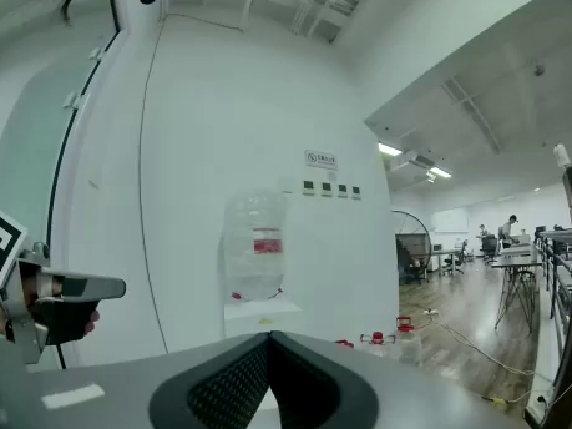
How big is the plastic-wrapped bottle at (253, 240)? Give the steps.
Actual size: about 43.7 cm
Edges: (251, 300), (255, 191)
Size in the image = sqrt((255 - 251)^2 + (300 - 191)^2) = 109 px
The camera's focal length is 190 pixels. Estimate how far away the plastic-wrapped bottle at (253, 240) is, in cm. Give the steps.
Distance from the camera = focal length * actual size / size in the image = 190 * 43.7 / 109 = 76.2 cm
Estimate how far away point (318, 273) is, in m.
1.078
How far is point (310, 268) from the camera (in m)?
1.067
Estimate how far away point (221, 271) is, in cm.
89.3
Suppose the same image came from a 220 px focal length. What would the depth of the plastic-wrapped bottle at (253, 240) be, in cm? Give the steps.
Distance from the camera = focal length * actual size / size in the image = 220 * 43.7 / 109 = 88.2 cm
